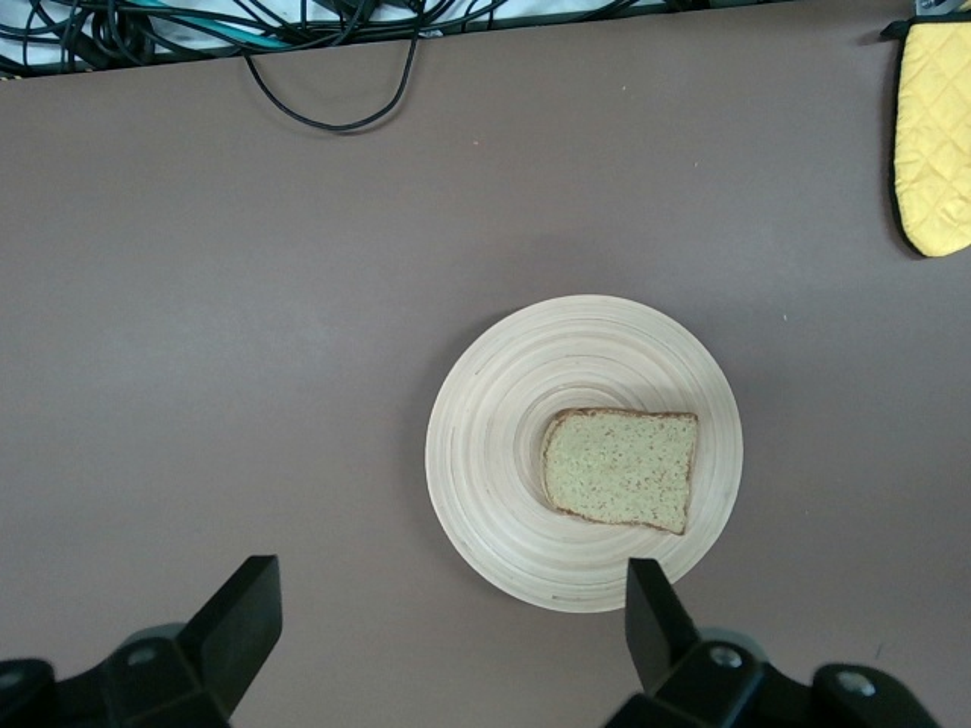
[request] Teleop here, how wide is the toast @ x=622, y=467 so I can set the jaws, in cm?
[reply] 14.2 centimetres, roughly.
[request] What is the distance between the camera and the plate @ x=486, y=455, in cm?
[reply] The camera is 56.7 centimetres from the plate @ x=486, y=455.
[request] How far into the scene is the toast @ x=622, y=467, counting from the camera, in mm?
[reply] 561 millimetres, roughly.
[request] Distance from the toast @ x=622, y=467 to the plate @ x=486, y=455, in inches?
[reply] I get 5.2 inches.
